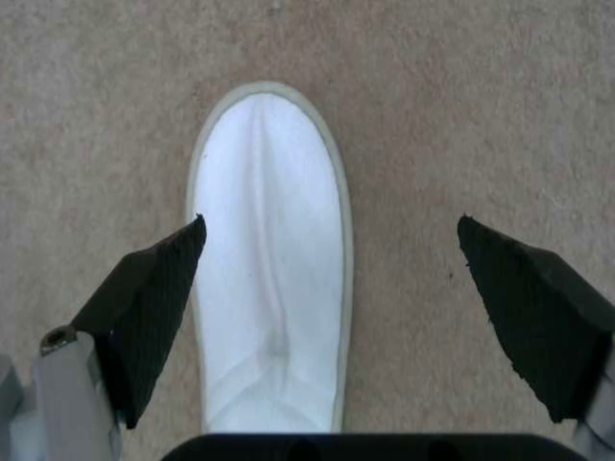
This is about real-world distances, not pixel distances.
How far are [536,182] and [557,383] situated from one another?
141 mm

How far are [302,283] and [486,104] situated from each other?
0.14 m

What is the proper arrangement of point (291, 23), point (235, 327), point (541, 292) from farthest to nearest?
1. point (291, 23)
2. point (235, 327)
3. point (541, 292)

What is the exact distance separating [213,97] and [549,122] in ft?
0.71

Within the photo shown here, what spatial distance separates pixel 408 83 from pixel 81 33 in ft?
0.80

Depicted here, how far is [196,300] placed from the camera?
0.20 metres

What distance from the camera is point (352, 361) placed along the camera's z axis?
19.2cm

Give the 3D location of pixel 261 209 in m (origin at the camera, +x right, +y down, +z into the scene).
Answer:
(-0.027, -0.008, 0.176)

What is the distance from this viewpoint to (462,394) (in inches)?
7.21

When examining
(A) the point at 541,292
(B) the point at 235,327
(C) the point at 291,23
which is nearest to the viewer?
(A) the point at 541,292

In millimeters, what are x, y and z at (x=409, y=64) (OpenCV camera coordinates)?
(66, -80, 202)

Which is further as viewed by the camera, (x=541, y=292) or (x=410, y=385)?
(x=410, y=385)

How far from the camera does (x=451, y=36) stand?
7.85 inches

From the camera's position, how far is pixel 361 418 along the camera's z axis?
0.621 feet

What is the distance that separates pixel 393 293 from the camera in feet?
0.63

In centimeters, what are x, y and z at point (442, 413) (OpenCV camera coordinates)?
(8.0, 8.3, 18.4)

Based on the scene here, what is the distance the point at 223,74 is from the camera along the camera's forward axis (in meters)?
0.22

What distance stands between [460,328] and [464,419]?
0.132 ft

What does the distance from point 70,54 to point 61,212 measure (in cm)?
9.1

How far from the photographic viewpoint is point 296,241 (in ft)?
0.59

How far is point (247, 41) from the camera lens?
0.711 feet

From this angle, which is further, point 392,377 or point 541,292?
point 392,377

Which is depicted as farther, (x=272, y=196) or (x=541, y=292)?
(x=272, y=196)
